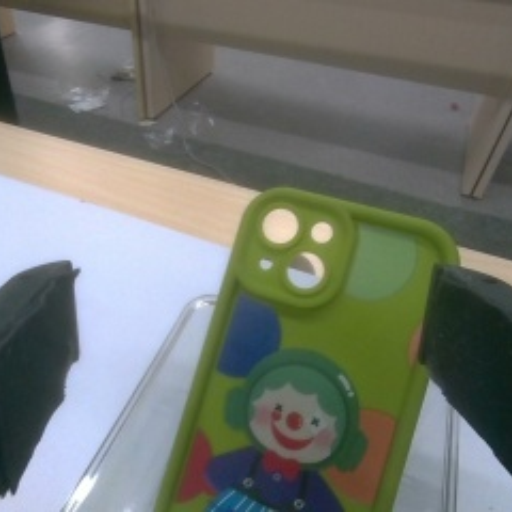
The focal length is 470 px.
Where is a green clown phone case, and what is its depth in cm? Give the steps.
Location: (306, 400)
Edge pixels: (207, 340), (421, 401)
Apparent span = √((421 - 207)² + (401 - 340)²) = 223 px
True span ≈ 7.7 cm
Distance from the camera = focal length × true span / apparent span = 470 × 7.7 / 223 = 16.2 cm
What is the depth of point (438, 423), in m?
0.229
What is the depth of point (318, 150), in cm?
168.8
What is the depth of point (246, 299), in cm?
17.8
